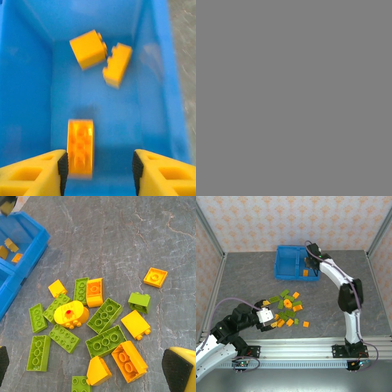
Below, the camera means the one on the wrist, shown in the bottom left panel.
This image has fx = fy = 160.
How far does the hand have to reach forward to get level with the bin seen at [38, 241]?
It's 15.4 inches.
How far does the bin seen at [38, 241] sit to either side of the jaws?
It comes to 5.2 inches to the left.
